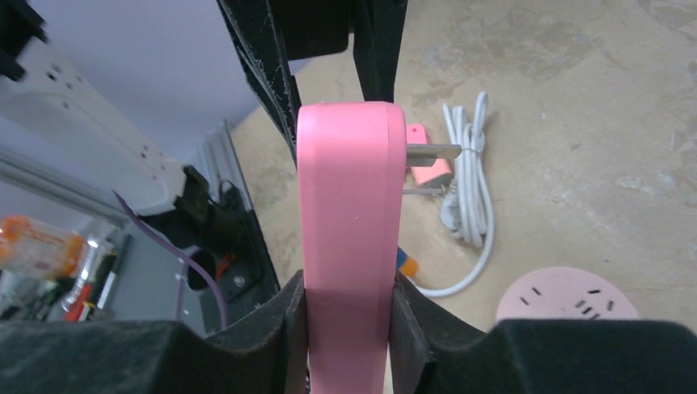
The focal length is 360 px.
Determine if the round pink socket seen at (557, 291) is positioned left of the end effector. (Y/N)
N
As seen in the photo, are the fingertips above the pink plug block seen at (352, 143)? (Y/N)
N
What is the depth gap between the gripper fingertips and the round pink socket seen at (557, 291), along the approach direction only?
6.2 cm
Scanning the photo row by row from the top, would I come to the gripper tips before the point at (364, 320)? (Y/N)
Y
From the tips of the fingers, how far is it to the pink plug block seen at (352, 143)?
7.2 cm
